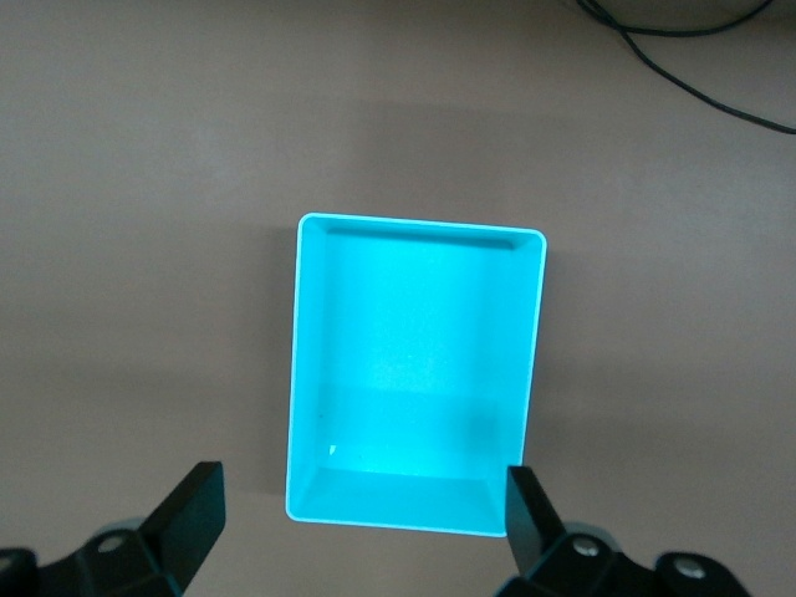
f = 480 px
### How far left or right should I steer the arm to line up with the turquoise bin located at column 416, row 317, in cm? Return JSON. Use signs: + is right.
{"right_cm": 3.3}

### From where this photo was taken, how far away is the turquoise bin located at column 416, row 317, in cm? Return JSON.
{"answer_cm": 57.9}

